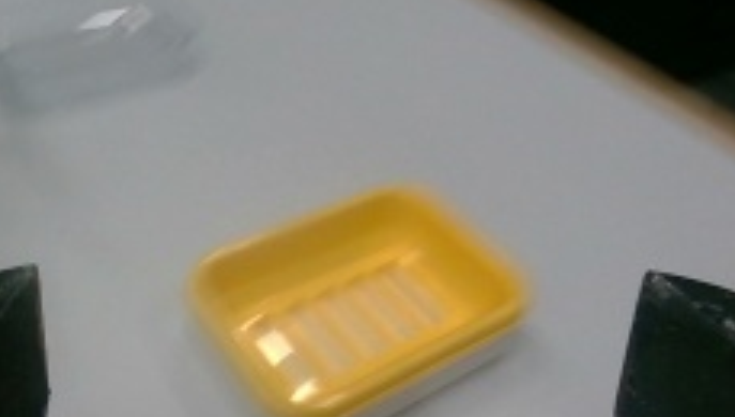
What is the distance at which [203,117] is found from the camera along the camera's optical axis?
0.431 meters

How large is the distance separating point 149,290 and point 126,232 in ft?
0.141

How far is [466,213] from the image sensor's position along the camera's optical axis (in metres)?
0.398

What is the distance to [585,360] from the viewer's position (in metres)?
0.329

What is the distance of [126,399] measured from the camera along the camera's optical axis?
27.2 cm

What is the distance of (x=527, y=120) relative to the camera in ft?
1.572

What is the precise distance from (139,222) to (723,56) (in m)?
1.294

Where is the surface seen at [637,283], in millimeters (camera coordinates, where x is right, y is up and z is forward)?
(134, -39, 374)

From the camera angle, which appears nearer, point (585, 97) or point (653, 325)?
point (653, 325)

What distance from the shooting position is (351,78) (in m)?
0.489

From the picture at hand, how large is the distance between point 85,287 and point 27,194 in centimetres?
7.9

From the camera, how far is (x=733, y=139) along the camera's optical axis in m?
0.494

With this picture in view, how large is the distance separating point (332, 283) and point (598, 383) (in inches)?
4.93

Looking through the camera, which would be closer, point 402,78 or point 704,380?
point 704,380

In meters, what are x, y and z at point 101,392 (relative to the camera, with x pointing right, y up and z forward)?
(-0.110, -0.076, 0.271)

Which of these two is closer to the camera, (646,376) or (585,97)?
(646,376)

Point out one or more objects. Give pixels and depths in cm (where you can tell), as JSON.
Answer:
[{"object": "yellow soap dish", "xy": [357, 312], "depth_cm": 31.6}, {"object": "clear plastic lid", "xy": [78, 49]}]

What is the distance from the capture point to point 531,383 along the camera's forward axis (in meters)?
0.314
